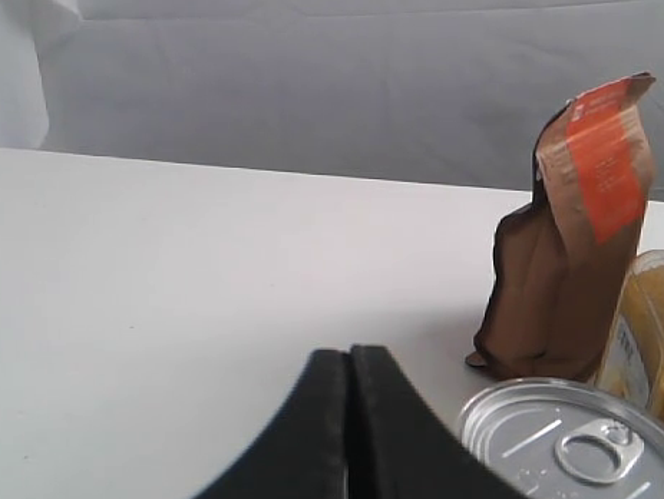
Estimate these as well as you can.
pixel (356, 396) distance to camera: 10.0 cm
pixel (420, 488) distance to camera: 7.3 cm
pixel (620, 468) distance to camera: 21.3 cm
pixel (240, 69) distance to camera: 83.7 cm
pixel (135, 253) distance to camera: 54.1 cm
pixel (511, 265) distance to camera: 38.2 cm
